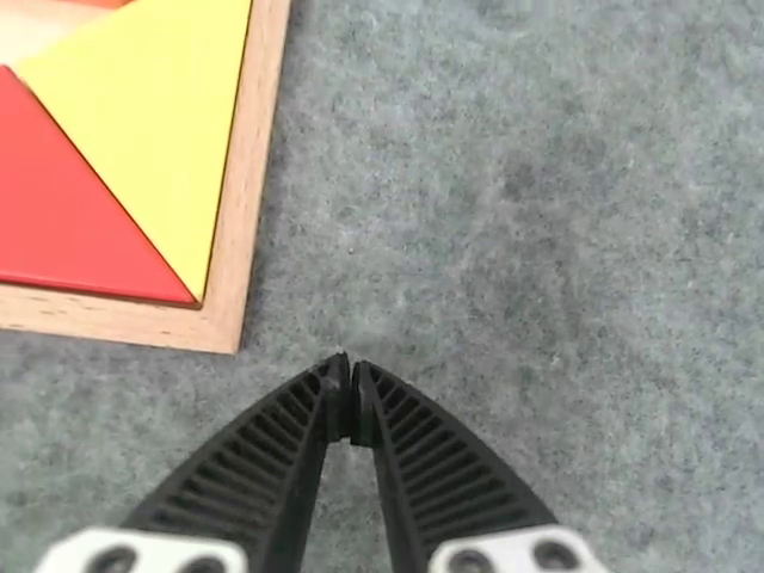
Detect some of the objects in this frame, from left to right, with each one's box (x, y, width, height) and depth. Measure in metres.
- red triangle block: [0, 67, 195, 236]; 0.131 m
- wooden puzzle tray: [0, 0, 290, 353]; 0.137 m
- yellow triangle block: [14, 0, 237, 300]; 0.140 m

